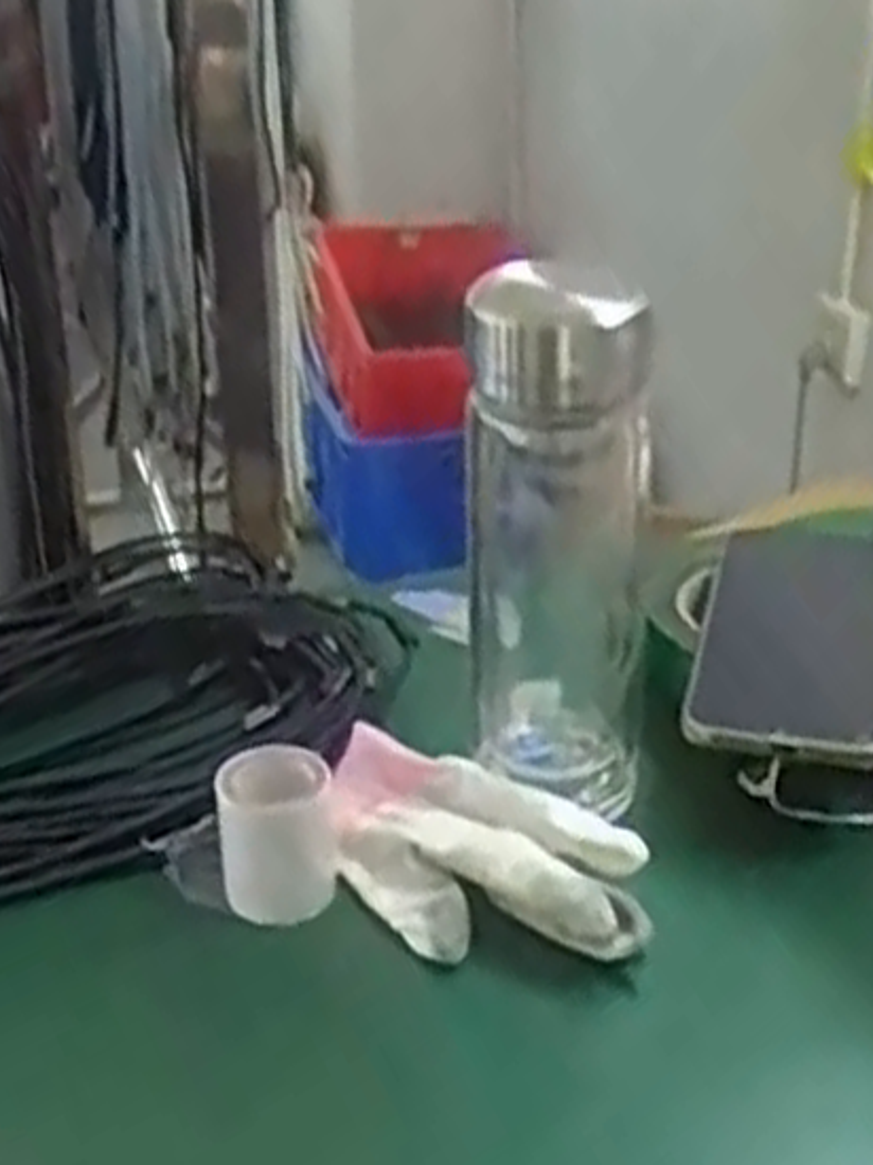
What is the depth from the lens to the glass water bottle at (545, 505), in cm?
63.3
